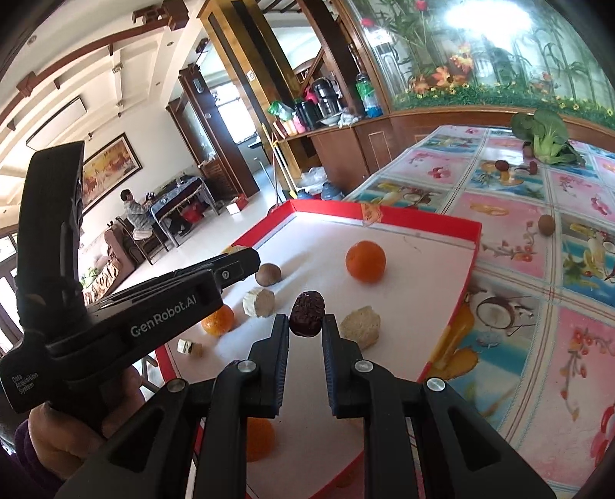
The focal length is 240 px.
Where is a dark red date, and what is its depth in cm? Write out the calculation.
Pixel: (307, 313)
Edges: (302, 336), (312, 290)
Size in pixels = sqrt((312 - 302)^2 + (336 - 290)^2) = 47 px
Real size: about 2.5 cm
Depth = focal length * real size / size in pixels = 240 * 2.5 / 47 = 12.8 cm
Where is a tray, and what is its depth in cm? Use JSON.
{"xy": [467, 245], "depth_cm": 17.5}
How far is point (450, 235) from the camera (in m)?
0.19
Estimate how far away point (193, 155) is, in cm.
405.8
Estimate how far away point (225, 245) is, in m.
2.36
